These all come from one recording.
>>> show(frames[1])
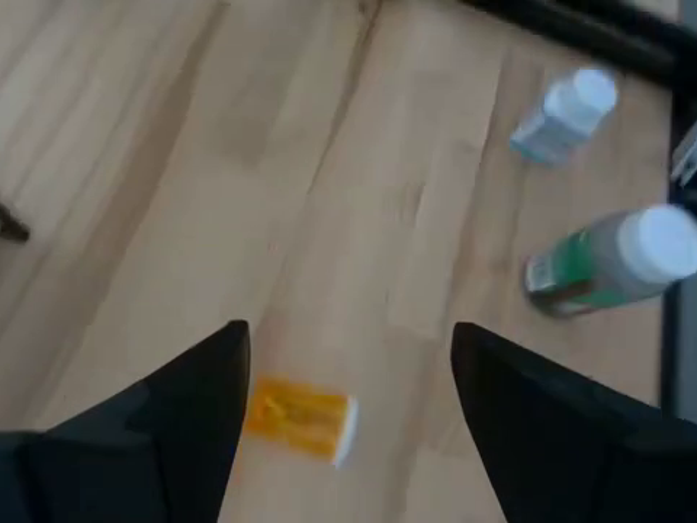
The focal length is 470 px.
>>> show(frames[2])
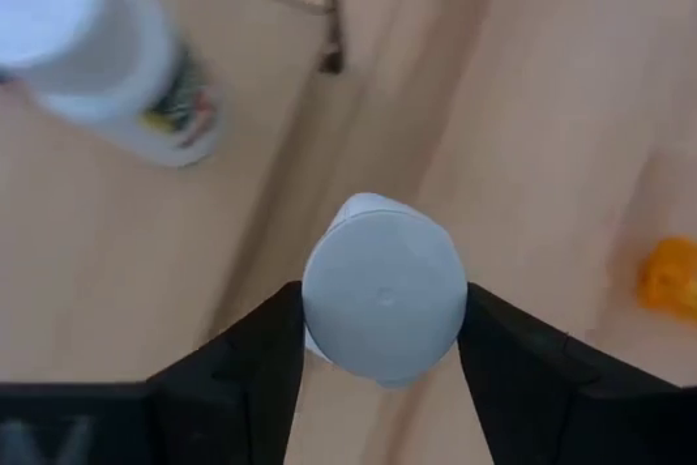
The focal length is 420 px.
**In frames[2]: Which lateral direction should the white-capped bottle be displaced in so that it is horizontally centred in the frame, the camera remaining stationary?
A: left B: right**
B: right

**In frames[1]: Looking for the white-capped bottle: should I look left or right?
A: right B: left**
A: right

